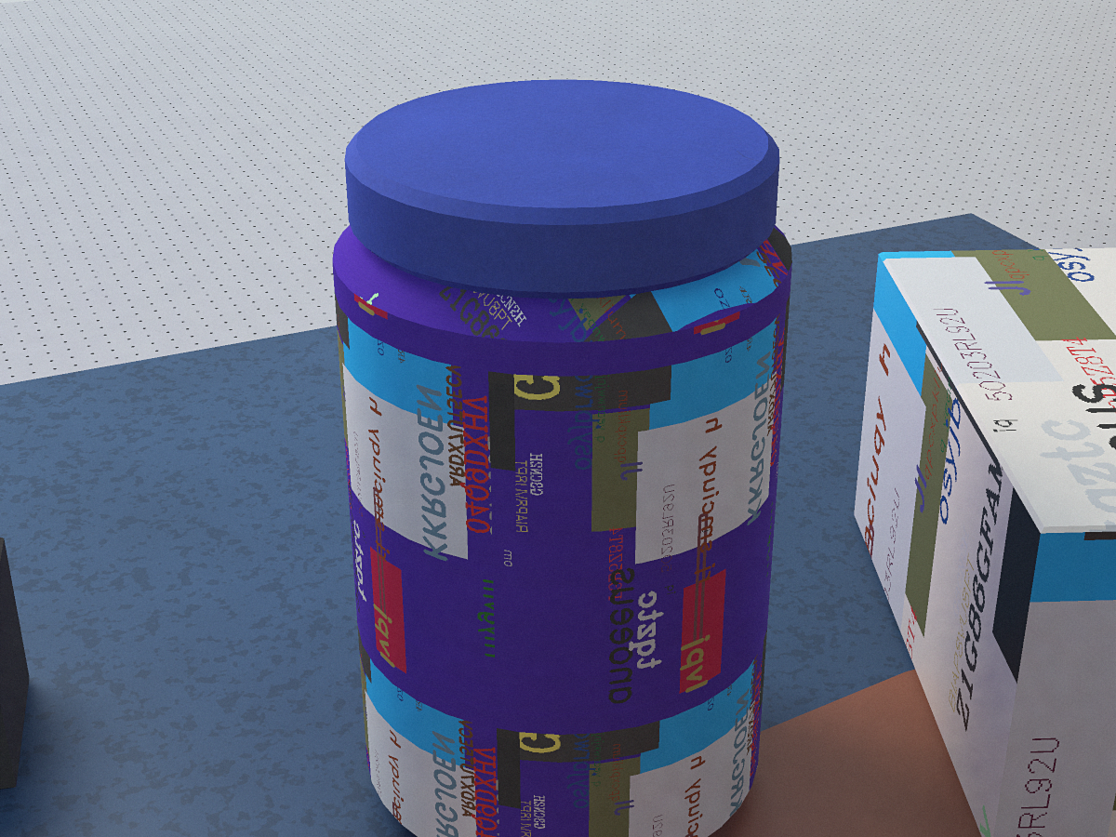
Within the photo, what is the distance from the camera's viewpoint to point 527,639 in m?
0.28

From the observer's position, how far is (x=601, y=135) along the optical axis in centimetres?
28.2

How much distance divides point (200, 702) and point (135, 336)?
2.19 metres

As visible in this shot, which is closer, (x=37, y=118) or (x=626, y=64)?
(x=37, y=118)

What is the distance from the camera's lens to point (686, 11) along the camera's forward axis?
13.907ft

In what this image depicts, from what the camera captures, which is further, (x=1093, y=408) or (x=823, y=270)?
(x=823, y=270)

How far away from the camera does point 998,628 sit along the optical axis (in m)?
0.31

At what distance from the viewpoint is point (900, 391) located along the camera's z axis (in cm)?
37.9

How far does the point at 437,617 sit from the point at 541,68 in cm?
358.0

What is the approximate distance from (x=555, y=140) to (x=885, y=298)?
13.8cm

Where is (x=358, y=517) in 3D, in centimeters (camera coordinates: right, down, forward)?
(-3.6, 1.8, 29.8)

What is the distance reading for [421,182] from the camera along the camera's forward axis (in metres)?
0.26

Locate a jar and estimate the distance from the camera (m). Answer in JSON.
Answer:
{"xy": [562, 454], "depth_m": 0.264}

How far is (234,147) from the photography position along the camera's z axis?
3.26 meters

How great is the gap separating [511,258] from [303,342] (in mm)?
286

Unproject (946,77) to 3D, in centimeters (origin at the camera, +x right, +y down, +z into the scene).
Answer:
(86.7, -76.1, 369.5)

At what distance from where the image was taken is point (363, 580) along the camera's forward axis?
0.996 feet

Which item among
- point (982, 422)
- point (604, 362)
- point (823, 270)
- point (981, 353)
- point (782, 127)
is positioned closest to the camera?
point (604, 362)
